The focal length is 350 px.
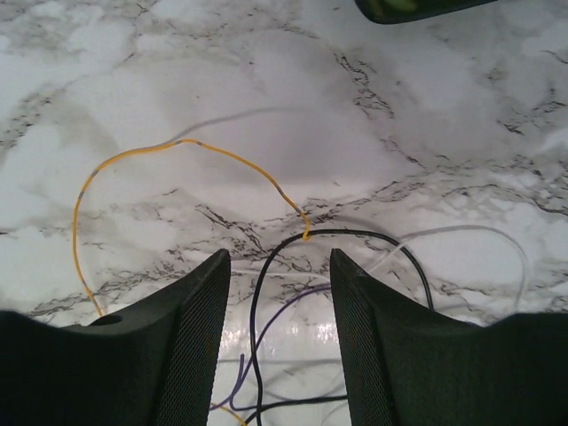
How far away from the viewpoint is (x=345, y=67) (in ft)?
0.556

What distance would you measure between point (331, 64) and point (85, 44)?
0.382ft

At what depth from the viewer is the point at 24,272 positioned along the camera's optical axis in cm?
18.8

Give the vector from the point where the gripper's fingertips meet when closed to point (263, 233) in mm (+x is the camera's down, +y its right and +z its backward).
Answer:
(-8, -7, -40)

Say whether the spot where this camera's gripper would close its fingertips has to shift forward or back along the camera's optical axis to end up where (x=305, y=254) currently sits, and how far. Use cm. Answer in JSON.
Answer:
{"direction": "forward", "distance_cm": 4.4}

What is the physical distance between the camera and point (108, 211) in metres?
0.182

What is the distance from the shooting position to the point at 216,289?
11.6cm

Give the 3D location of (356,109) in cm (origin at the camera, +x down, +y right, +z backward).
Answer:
(-5.3, 3.5, -17.5)

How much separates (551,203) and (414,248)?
3.17 inches

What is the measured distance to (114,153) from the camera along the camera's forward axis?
17.4cm

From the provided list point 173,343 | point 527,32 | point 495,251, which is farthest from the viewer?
point 495,251

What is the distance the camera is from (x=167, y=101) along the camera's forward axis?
170mm

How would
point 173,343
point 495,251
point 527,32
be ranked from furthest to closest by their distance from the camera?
1. point 495,251
2. point 527,32
3. point 173,343

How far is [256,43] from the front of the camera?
0.541 ft

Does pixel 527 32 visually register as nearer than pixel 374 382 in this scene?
No

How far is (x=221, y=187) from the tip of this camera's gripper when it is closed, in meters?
0.053

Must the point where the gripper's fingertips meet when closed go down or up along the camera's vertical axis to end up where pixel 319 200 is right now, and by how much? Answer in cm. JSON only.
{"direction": "up", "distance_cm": 2.6}

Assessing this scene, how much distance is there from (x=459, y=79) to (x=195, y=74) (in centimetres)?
13.0

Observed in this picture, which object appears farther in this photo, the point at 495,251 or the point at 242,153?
the point at 495,251

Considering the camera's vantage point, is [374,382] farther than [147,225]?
No

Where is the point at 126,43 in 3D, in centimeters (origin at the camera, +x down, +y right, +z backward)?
(-8.1, -7.5, -16.2)

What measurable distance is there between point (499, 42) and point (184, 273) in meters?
0.201

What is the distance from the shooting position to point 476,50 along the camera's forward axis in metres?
0.170

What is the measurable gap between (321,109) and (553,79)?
0.391 ft

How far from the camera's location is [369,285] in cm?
10.2

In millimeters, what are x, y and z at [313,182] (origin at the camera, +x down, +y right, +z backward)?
(-17, 15, -183)

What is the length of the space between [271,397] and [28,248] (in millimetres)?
163
